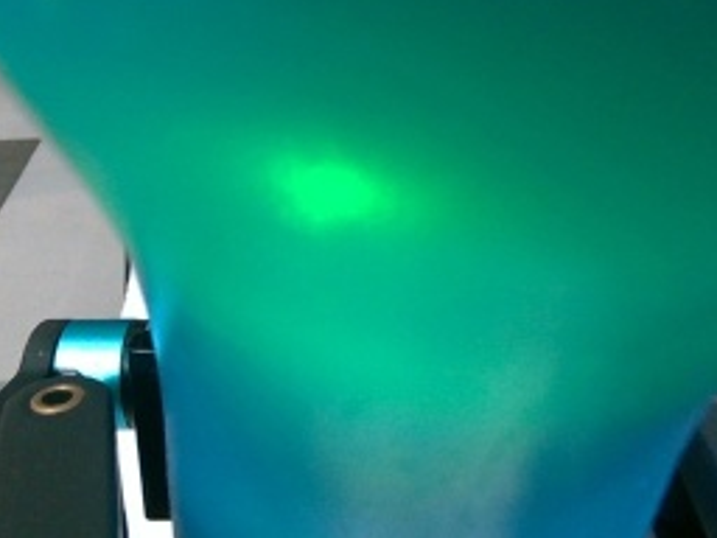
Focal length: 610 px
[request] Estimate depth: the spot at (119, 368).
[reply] Somewhere near 83 mm.
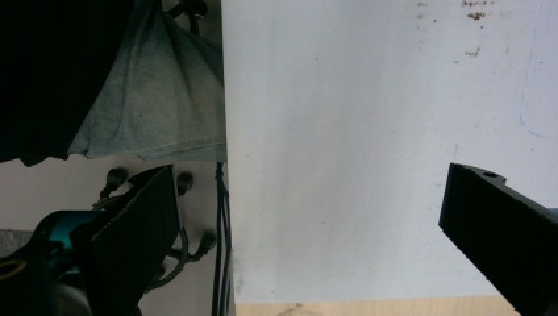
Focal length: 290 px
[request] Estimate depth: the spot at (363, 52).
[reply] Somewhere near 270 mm.
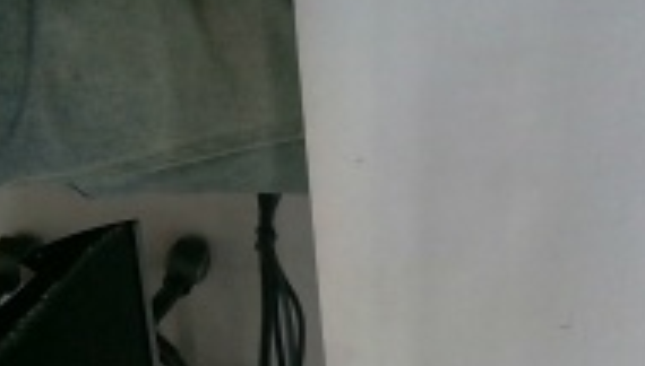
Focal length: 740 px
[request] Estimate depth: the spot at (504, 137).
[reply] Somewhere near 280 mm.
